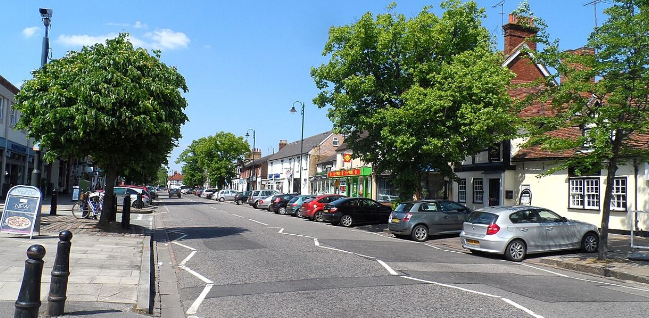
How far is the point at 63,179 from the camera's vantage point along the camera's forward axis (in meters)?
50.5

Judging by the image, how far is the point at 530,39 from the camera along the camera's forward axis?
12867 millimetres

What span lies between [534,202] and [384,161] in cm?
731

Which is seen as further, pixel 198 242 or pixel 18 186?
pixel 198 242

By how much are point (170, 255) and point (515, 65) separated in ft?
75.0

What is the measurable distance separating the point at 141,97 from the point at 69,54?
3.22 metres

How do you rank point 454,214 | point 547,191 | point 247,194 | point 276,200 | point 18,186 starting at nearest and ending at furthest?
point 18,186 → point 454,214 → point 547,191 → point 276,200 → point 247,194

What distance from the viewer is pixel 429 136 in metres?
19.2

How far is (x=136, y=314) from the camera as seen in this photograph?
244 inches

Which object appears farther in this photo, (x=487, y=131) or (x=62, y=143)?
(x=487, y=131)

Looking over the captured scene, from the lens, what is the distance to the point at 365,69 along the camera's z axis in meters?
21.6

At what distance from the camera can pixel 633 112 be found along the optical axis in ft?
38.0

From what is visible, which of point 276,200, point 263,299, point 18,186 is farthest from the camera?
point 276,200

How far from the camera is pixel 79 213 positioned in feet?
65.1

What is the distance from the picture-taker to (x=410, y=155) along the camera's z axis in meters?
20.4

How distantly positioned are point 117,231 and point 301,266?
8.11 metres

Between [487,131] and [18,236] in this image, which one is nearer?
[18,236]

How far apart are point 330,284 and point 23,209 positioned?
327 inches

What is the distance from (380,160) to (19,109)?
1373 centimetres

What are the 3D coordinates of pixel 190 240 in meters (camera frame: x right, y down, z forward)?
(-4.02, 2.44, 14.87)

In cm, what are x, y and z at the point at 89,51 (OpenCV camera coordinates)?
(-665, -304, 1400)

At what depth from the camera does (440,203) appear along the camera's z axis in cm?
1818

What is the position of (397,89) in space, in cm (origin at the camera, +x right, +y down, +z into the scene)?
(315, -302, 2145)
